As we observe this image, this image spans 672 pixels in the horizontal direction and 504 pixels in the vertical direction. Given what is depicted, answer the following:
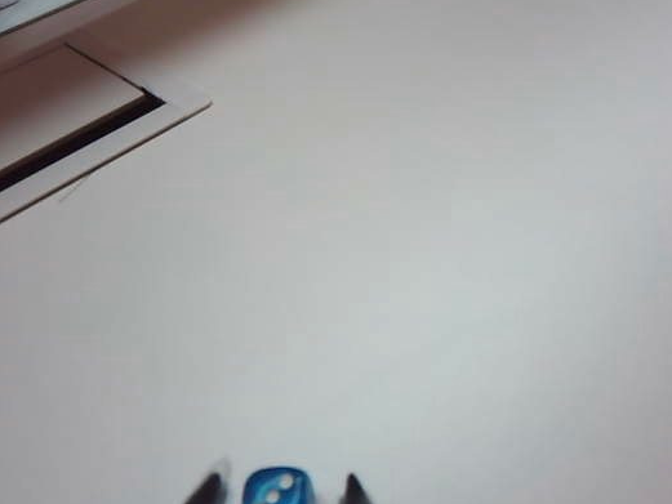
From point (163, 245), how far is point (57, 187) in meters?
0.055

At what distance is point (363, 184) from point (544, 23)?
0.376 ft

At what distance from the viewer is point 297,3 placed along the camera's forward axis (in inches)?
10.98

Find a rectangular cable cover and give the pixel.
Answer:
(43, 141)

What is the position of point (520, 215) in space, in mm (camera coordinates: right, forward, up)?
(50, 159, 10)

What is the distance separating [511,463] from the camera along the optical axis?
11.2 centimetres

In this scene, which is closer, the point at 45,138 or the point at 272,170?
the point at 272,170

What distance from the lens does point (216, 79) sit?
237 millimetres

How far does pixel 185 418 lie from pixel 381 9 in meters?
0.202

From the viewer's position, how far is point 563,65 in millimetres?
209

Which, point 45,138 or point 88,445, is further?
point 45,138

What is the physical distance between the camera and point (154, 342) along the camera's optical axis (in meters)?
0.145

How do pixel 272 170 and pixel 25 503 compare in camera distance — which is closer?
pixel 25 503

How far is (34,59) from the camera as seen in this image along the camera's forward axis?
272 mm

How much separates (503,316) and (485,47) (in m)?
0.131

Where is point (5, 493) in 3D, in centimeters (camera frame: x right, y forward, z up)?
(-6.9, 12.2, -5.0)

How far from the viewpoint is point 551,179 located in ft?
0.549

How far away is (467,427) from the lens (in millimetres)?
118
